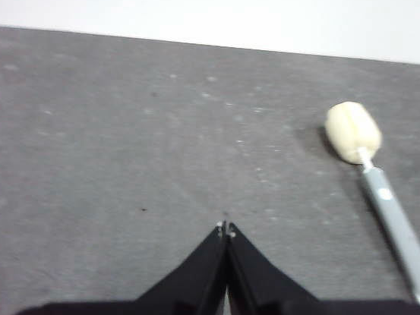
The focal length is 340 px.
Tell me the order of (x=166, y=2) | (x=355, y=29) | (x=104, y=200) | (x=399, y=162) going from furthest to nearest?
(x=355, y=29) → (x=166, y=2) → (x=399, y=162) → (x=104, y=200)

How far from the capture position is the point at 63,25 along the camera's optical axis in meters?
0.718

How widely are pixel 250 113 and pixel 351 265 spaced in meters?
0.276

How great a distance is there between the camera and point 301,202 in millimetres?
340

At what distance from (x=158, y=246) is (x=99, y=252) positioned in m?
0.044

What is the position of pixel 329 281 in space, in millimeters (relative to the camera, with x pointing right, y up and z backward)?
(92, -96, -262)

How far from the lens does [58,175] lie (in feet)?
1.101

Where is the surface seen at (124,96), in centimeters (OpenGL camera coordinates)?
(-12.0, 8.7, -49.8)

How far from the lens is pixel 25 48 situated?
61.3 centimetres

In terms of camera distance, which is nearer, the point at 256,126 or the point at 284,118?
the point at 256,126

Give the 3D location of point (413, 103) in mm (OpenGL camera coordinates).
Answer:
(363, 97, -608)

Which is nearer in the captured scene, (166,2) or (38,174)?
(38,174)

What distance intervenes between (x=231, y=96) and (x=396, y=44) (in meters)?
0.506

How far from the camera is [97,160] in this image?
36.2 cm

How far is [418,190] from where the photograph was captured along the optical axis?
380mm

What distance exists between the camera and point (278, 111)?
51.9cm

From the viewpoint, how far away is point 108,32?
28.83 inches

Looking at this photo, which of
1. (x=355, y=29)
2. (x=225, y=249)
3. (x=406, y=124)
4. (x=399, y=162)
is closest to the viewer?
(x=225, y=249)

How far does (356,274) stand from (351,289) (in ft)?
0.059

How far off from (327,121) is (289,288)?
379mm

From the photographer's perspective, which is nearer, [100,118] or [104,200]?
[104,200]

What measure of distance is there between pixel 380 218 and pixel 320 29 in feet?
1.870

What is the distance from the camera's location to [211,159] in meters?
0.388
